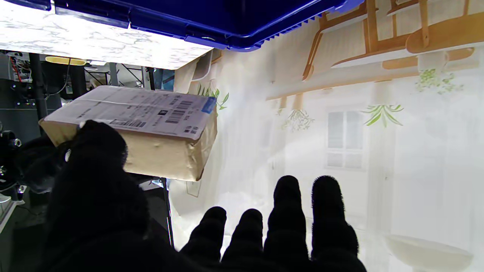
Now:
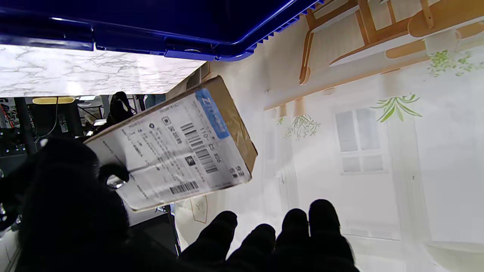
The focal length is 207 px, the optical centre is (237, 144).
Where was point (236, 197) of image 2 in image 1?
[228, 178]
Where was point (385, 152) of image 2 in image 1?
[366, 153]
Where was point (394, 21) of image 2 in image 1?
[395, 35]
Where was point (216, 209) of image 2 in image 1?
[208, 187]
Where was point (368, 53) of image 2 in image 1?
[367, 61]
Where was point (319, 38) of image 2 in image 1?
[326, 39]
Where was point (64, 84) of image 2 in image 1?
[82, 47]
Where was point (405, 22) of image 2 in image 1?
[404, 37]
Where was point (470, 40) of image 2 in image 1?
[457, 63]
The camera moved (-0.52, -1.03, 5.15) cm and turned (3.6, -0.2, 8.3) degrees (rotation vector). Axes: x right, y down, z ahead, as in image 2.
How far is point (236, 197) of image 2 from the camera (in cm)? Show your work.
In image 1: (228, 178)
Lens distortion: small
With the camera's turn undone = (228, 178) rotated by (-3.6, 0.2, -8.3) degrees = (235, 192)
Parallax in y = 192 - 197 = -5 px, too small to triangulate
Depth by eye: about 72.3 cm
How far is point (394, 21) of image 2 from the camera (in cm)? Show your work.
In image 1: (395, 35)
Lens distortion: small
With the camera's turn undone = (395, 35) rotated by (-3.6, 0.2, -8.3) degrees = (375, 30)
Parallax in x = 375 - 394 = -19 px
Pixels from centre = 375 - 237 = 138 px
Depth = (focal length * move right - pixels from centre * move ahead) / parallax = (207 * (-0.52) - 138 * 5.15) / (-19) = (-107.64 - 710.7) / (-19) = -818.34 / (-19) = 43.1 cm
